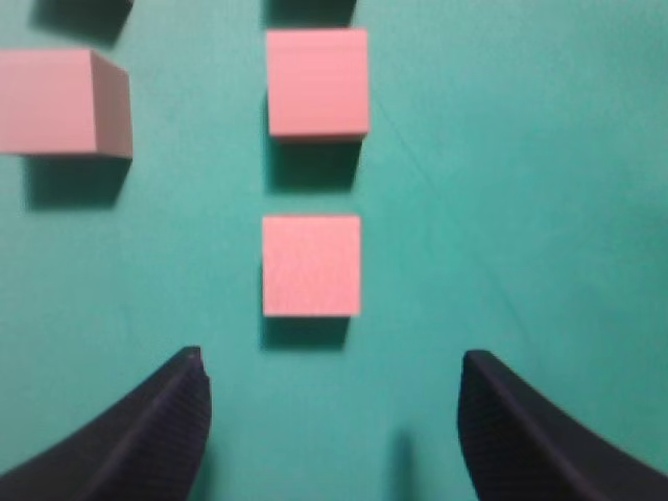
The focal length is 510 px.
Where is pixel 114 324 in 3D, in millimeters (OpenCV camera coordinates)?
(-81, 34, 188)

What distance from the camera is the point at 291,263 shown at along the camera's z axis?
0.16 meters

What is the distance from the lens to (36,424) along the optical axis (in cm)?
19.2

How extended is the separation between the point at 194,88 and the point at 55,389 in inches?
4.90

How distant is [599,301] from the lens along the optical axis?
0.20 m

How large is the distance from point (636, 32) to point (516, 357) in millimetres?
131

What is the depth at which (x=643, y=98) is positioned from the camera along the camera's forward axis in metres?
0.20

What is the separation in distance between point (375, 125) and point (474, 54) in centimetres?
4.6

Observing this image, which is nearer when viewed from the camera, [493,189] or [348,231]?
[348,231]

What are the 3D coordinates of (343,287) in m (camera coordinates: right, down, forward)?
(0.002, 0.018, 0.161)

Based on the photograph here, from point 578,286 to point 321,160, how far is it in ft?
0.36

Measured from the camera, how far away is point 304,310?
16.2 cm

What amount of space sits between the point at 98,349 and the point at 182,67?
107 mm

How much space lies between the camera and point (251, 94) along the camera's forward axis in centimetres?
18.3

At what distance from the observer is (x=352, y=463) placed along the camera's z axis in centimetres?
19.6

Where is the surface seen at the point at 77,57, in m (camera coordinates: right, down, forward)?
(-0.077, -0.052, 0.154)

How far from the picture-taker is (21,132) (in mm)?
155

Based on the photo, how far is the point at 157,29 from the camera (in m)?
0.18

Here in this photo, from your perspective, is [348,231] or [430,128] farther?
[430,128]

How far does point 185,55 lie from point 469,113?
10.6 cm
